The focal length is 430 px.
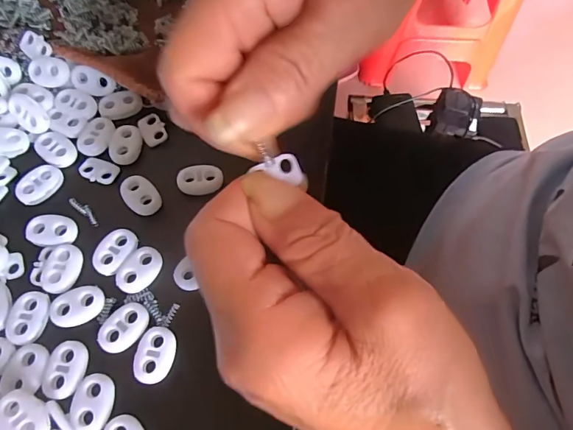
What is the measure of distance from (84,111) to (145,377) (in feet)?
0.460

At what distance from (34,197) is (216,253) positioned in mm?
133

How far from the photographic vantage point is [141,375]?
178 mm

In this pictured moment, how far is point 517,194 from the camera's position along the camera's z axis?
10.89 inches

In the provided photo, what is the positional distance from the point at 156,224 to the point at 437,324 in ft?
0.465

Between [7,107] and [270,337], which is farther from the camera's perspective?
[7,107]

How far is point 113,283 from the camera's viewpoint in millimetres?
195

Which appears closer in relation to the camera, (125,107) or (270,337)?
(270,337)

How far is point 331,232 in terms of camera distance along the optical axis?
128mm

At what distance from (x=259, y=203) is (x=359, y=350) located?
55 millimetres

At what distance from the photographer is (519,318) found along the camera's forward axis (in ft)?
0.748

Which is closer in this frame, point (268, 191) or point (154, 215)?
point (268, 191)

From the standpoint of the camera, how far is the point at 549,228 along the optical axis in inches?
9.02

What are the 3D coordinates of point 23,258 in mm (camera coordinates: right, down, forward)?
(-122, 20, 201)

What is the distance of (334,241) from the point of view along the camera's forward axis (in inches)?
4.99

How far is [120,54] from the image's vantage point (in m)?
0.240

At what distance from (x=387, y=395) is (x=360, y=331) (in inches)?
0.71

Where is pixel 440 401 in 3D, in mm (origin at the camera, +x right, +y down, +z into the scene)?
(40, 49, 113)

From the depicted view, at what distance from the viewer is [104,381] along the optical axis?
0.178 m

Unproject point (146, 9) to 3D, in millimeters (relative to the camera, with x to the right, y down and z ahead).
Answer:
(-86, -125, 264)

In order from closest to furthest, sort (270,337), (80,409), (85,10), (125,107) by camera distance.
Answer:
(270,337), (80,409), (125,107), (85,10)

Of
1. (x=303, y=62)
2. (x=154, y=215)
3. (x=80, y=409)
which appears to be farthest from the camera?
(x=154, y=215)

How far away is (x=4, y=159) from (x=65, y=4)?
0.109m
